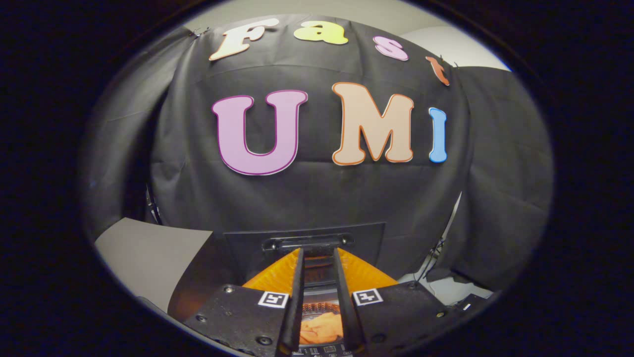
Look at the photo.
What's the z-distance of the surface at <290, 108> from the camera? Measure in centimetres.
Approx. 41.2 centimetres
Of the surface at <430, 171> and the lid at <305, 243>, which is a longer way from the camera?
The surface at <430, 171>
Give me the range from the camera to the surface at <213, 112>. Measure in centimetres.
Approx. 39.8 centimetres
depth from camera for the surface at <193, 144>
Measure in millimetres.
Approx. 426 millimetres
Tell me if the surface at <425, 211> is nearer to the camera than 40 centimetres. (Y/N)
N
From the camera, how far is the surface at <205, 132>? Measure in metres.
Approx. 0.422 metres
